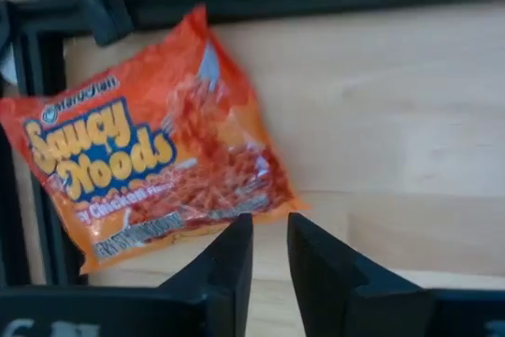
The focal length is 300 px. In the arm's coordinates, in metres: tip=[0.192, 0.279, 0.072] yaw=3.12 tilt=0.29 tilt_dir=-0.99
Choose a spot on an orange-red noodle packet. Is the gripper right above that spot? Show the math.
Orange-red noodle packet: at (142, 145)
Going straight down, the gripper lands at: (277, 192)
Offset right in the image ≈ -0.069 m
Offset up in the image ≈ 0.028 m
Image right, in the arm's axes = (cos(yaw), sin(yaw)) = (cos(3.12), sin(3.12)) = (-1.000, 0.022)
Image up, in the arm's axes = (-sin(yaw), cos(yaw)) = (-0.022, -1.000)
Move = offset right × image right + offset up × image up = -0.069 × (-1.000, 0.022) + 0.028 × (-0.022, -1.000) = (0.068, -0.030) m
Goal = tip + move = (0.192, 0.279) + (0.068, -0.030) = (0.260, 0.249) m
Distance to move = √(0.068² + (-0.030)²) = 0.074 m
Lined up (within 0.02 m)? 0.074 ≥ 0.02, so no
